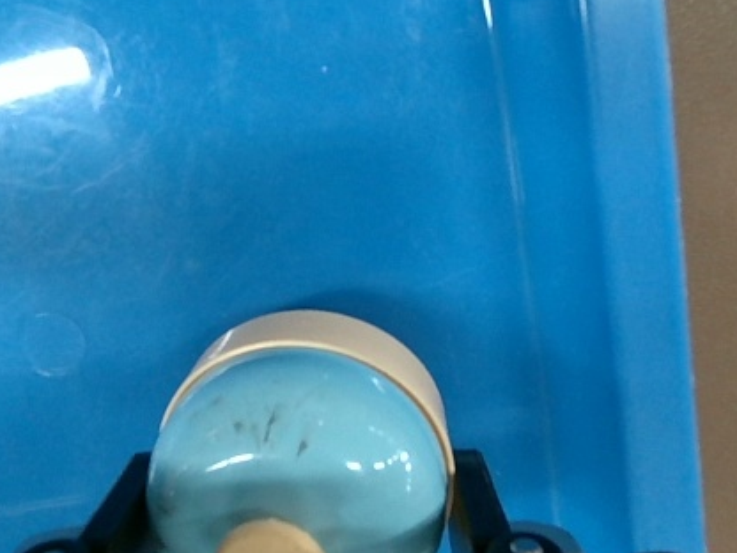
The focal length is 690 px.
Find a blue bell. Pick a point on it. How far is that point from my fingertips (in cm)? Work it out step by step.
Where the fingertips would meet: pixel (306, 479), depth ≈ 16.4 cm
Blue bell: pixel (296, 491), depth ≈ 11.6 cm
Ahead = object depth − fingertip depth = 11.6 − 16.4 = -4.8 cm
Right of the fingertips ≈ 0.2 cm
Down from the fingertips ≈ -1.5 cm
Total distance = √(ahead² + right² + down²) = √((-4.8)² + 0.2² + (-1.5)²) = 5.0 cm
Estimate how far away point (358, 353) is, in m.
0.130
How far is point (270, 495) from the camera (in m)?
0.116
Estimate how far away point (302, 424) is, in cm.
11.8
